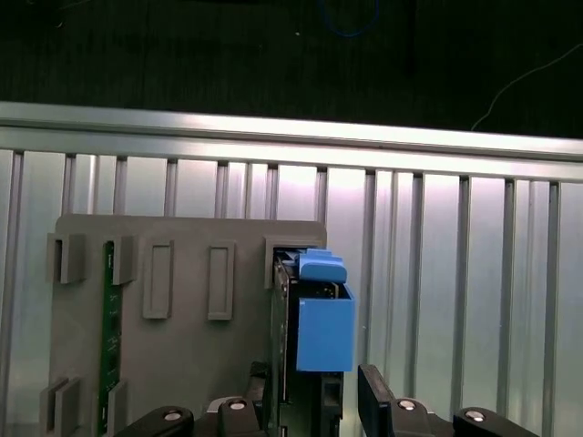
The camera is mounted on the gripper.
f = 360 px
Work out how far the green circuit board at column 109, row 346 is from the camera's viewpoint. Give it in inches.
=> Its depth is about 10.0 inches.
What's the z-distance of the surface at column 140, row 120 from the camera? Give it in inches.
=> 11.0 inches, roughly.
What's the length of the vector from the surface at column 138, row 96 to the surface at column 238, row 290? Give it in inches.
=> Best guess: 37.6 inches.
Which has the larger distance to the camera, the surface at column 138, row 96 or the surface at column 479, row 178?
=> The surface at column 138, row 96 is deeper.
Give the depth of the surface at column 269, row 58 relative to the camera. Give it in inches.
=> Roughly 41.9 inches from the viewpoint.
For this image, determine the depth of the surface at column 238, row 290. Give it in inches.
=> The depth is 10.9 inches.
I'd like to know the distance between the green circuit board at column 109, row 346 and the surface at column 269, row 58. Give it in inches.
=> Roughly 39.2 inches.
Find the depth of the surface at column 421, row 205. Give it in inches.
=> It's about 11.7 inches away.
